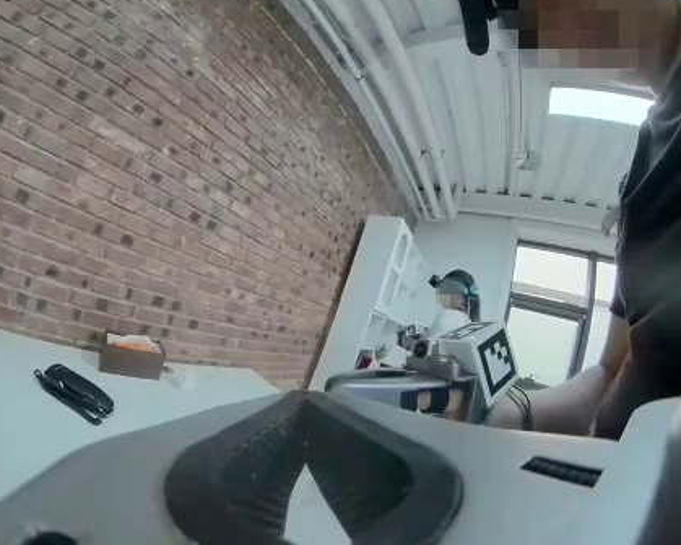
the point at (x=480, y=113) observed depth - 67.1 inches
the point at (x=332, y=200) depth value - 60.4 inches
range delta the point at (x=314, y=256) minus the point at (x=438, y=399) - 50.8 inches
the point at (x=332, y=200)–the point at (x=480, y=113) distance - 58.6 inches
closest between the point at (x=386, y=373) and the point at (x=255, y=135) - the point at (x=386, y=373)
